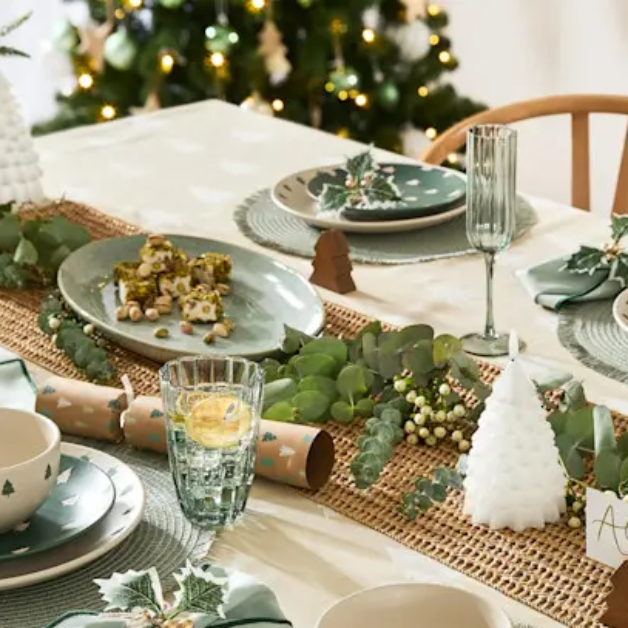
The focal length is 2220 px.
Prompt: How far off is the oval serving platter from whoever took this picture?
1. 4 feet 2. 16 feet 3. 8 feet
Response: 3

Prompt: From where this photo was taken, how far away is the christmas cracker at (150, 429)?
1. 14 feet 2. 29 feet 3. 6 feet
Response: 3

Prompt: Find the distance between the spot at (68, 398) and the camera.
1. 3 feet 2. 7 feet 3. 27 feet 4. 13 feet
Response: 2

